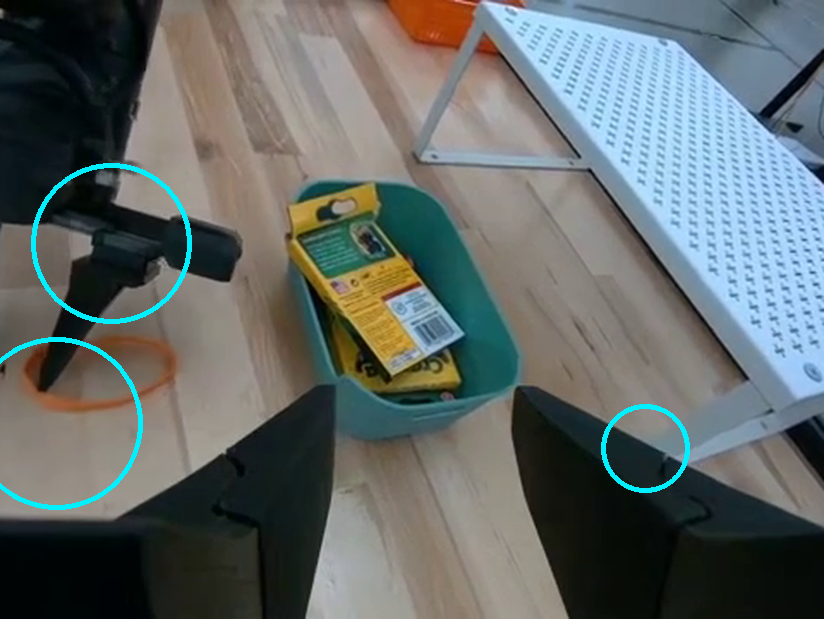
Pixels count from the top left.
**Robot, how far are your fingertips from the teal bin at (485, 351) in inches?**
8.9 in

